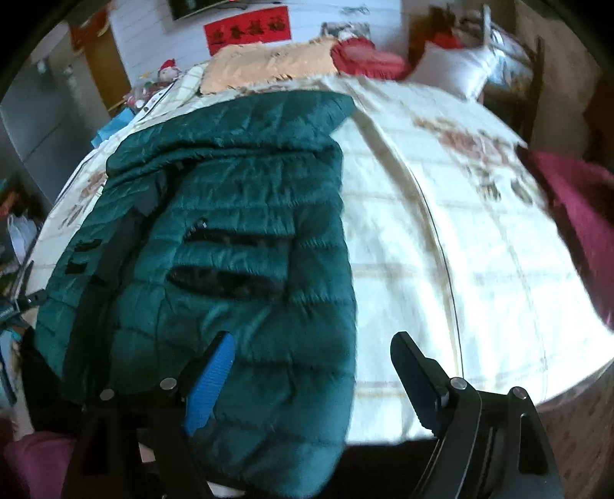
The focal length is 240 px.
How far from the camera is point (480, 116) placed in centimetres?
41.1

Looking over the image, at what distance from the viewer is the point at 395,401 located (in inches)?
5.59

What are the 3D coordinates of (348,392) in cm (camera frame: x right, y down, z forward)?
(2.3, 7.0, 12.5)

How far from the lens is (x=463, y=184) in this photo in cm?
25.4

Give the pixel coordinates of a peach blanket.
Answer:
(265, 65)

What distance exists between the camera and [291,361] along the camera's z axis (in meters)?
0.13

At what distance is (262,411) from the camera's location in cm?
11.7

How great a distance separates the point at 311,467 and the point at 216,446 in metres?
0.06

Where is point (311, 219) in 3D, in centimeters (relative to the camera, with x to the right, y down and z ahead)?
(0.2, -4.5, 19.9)

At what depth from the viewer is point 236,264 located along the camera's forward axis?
0.18 m

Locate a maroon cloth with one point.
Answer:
[576,192]

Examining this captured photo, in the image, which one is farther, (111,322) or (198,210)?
(198,210)

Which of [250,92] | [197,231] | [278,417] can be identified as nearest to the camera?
[278,417]

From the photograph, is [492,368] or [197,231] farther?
[197,231]

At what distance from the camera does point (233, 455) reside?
102 millimetres

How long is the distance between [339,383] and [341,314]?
45mm

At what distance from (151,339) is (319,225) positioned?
166 millimetres

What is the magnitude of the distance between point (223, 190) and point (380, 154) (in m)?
0.21

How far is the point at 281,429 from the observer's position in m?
0.11
